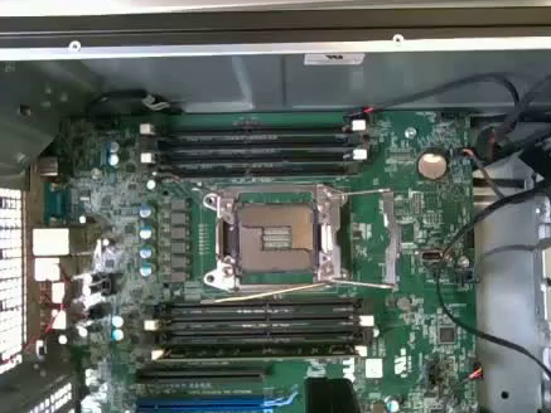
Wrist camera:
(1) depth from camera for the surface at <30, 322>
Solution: About 33.2 cm
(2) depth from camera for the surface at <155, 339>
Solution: About 33.9 cm
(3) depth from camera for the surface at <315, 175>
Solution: About 35.6 cm
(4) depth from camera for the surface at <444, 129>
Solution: About 35.6 cm
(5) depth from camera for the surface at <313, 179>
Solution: About 35.7 cm
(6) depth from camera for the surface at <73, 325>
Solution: About 35.7 cm
